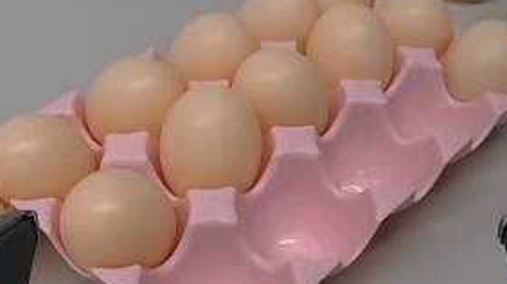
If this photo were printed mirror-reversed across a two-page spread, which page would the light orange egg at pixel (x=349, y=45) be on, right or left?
Left
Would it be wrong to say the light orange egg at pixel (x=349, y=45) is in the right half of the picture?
No
